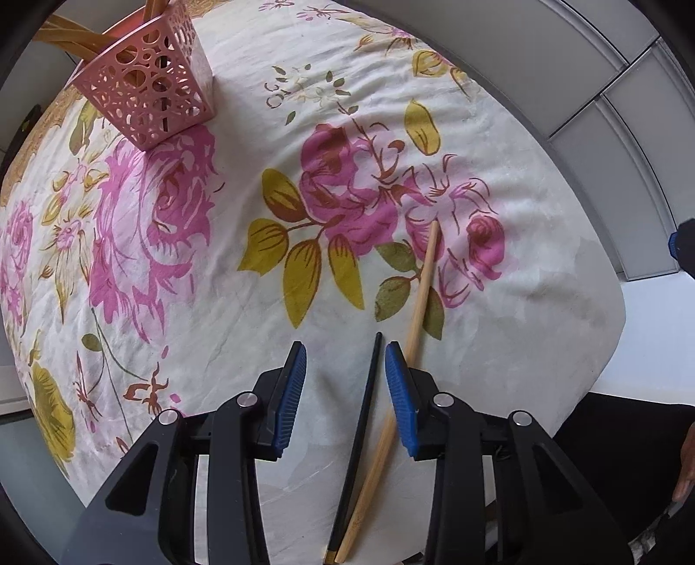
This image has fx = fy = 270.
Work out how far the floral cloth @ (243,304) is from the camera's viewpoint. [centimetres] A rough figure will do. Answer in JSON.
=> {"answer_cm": 14}
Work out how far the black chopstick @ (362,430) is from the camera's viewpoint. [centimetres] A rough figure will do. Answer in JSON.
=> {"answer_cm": 13}
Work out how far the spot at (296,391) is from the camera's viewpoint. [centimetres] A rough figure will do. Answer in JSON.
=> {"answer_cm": 10}
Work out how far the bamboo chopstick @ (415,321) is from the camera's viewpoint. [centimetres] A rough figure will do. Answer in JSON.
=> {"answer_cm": 14}
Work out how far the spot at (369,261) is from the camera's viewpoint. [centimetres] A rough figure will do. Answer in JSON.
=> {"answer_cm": 14}
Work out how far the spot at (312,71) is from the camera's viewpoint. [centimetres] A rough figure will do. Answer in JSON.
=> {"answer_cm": 16}
